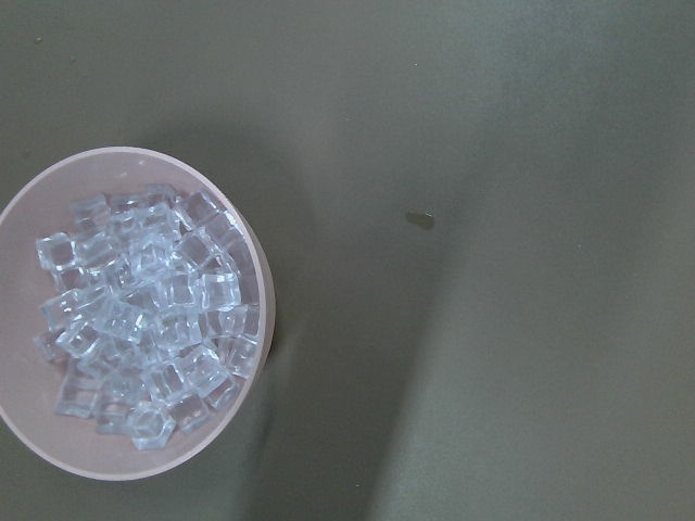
What depth would a depth sensor at the camera report for point (606, 394)?
Answer: 0.334 m
What's the distance to point (146, 389) from the camera position?
Answer: 0.337 m
How far away does point (584, 313) sit from the point where this was shot?
Answer: 0.339 m
At what distance from the camera does point (115, 93) appear?
Answer: 0.421 m
From the camera, how far is point (110, 160)?
Answer: 0.320 m
Let me check the distance from point (399, 316) to point (584, 313).
Answer: 0.125 m
How far is point (622, 351) from me, looking through this camera?
Answer: 0.333 m
How far away does point (399, 316) sit from the point where this was shot?
Answer: 0.364 m
